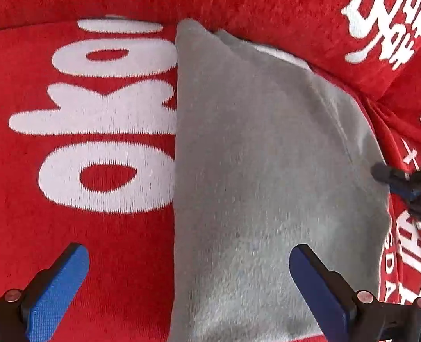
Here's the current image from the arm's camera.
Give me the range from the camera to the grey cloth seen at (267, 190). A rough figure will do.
6 inches
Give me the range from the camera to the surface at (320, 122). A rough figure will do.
8 inches
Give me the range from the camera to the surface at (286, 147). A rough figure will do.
7 inches
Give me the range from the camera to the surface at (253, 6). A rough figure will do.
8 inches
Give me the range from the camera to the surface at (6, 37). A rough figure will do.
7 inches
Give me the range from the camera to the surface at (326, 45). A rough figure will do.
10 inches
